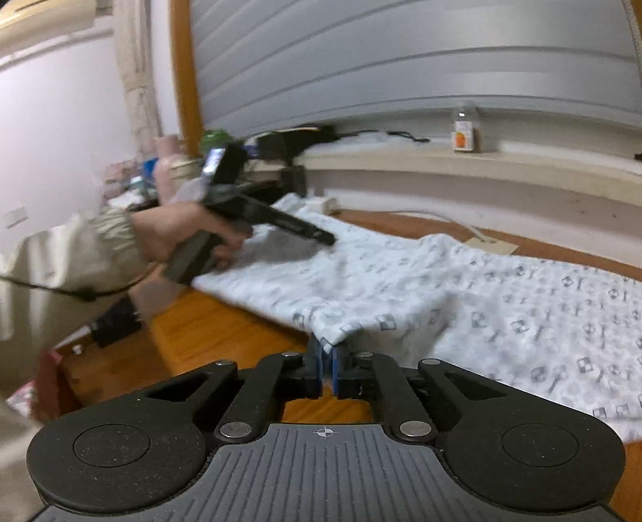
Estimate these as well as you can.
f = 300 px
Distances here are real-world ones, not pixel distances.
the point at (171, 246) distance from the point at (160, 373)	133.5cm
the point at (108, 341) distance from the point at (481, 205)	216.5cm
the point at (200, 118) distance from the point at (453, 259)	119.0cm
depth at the point at (160, 373)	134.9cm
